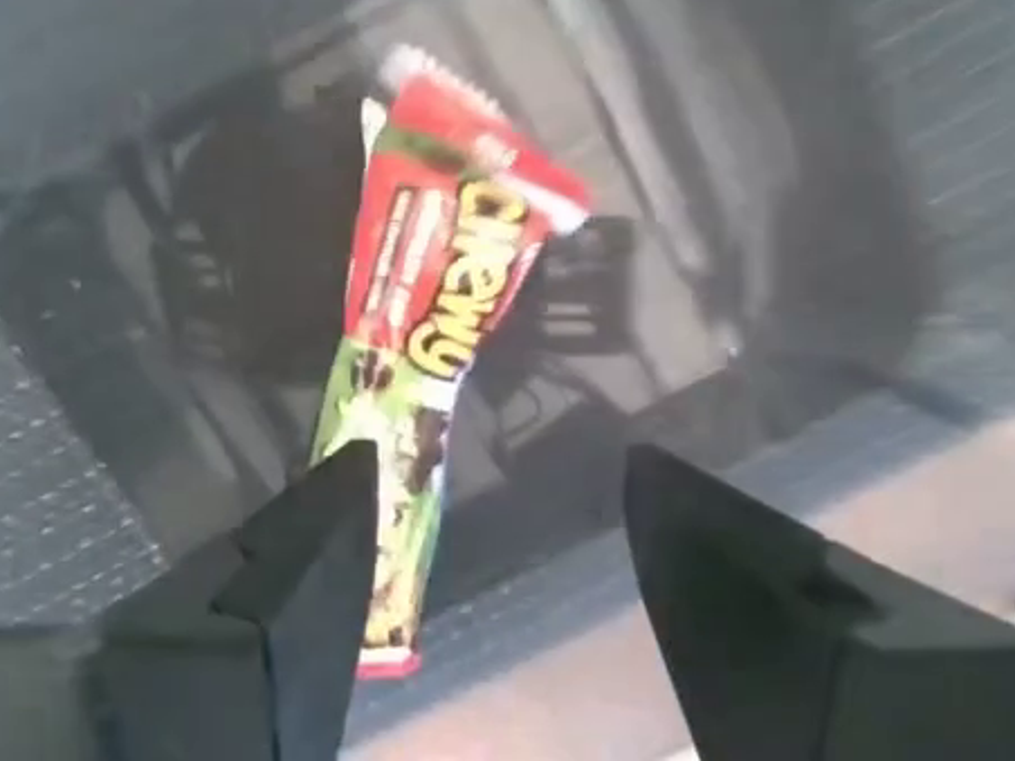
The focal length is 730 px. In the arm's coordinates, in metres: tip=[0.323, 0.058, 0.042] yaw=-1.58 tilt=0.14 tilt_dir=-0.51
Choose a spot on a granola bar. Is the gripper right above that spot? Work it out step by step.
Granola bar: at (439, 322)
Spot straight below the gripper: (474, 382)
Offset right in the picture ≈ -0.009 m
Offset up in the picture ≈ 0.020 m
Picture right, in the arm's axes = (cos(yaw), sin(yaw)) = (cos(-1.58), sin(-1.58)) = (-0.009, -1.000)
Picture up, in the arm's axes = (-sin(yaw), cos(yaw)) = (1.000, -0.009)
Move = offset right × picture right + offset up × picture up = -0.009 × (-0.009, -1.000) + 0.020 × (1.000, -0.009) = (0.020, 0.009) m
Target = tip + move = (0.323, 0.058) + (0.020, 0.009) = (0.343, 0.067) m
Distance to move = √(0.020² + 0.009²) = 0.022 m
Lined up (within 0.02 m)? 0.022 ≥ 0.02, so no
